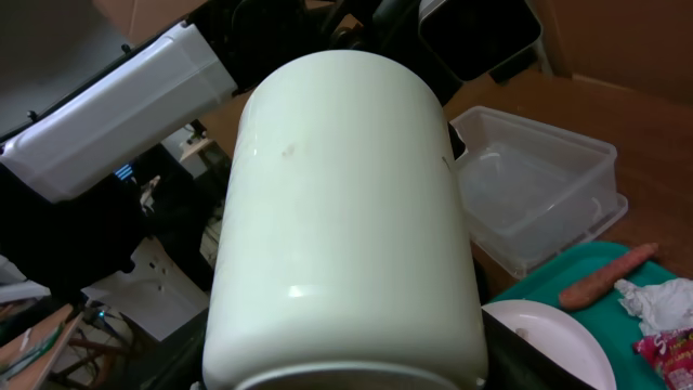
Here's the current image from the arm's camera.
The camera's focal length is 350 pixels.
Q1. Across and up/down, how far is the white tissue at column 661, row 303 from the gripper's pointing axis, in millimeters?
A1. 316 to the right and 173 down

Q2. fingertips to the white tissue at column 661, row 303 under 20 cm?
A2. nope

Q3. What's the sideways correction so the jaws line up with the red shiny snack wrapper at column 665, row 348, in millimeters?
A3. 298 to the right

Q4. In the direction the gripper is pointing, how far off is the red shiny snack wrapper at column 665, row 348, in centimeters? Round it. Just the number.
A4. 17

